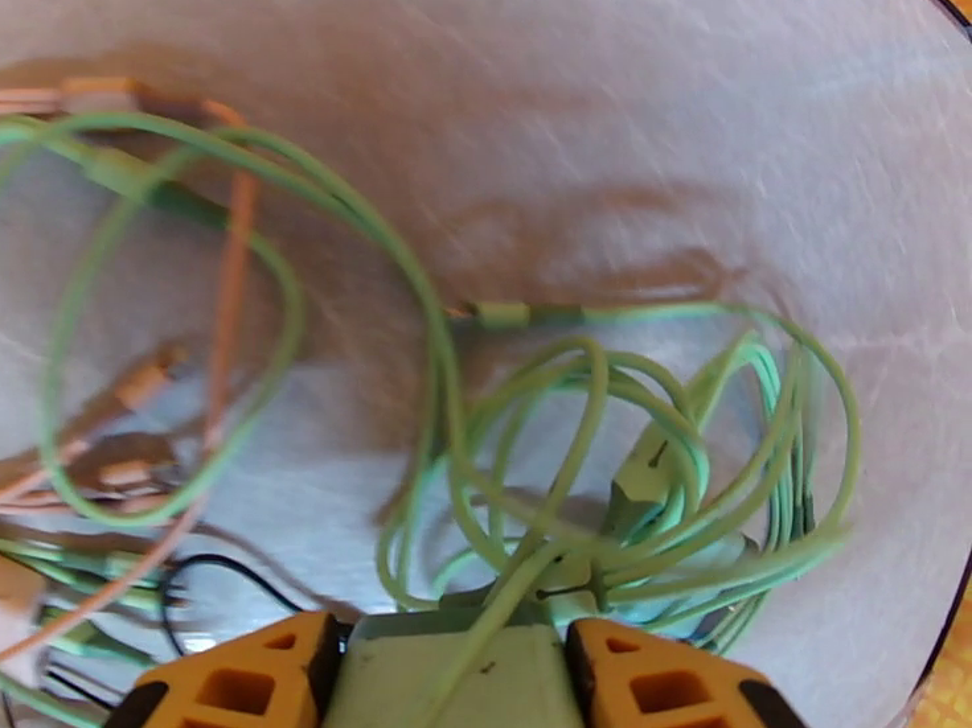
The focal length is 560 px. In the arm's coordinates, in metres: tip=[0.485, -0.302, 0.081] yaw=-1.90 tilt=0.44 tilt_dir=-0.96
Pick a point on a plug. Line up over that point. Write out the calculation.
Plug: at (471, 671)
Where the gripper would land: (460, 628)
Gap right in the image ≈ -0.003 m
Gap up in the image ≈ 0.001 m
Image right, in the arm's axes = (cos(yaw), sin(yaw)) = (cos(-1.90), sin(-1.90)) = (-0.323, -0.946)
Image up, in the arm's axes = (-sin(yaw), cos(yaw)) = (0.946, -0.323)
Move = gap right × image right + gap up × image up = -0.003 × (-0.323, -0.946) + 0.001 × (0.946, -0.323) = (0.002, 0.003) m
Target = tip + move = (0.485, -0.302) + (0.002, 0.003) = (0.487, -0.299) m
Length of the move = √(0.002² + 0.003²) = 0.004 m
Lined up before the move (within 0.02 m)? 0.004 < 0.02, so yes
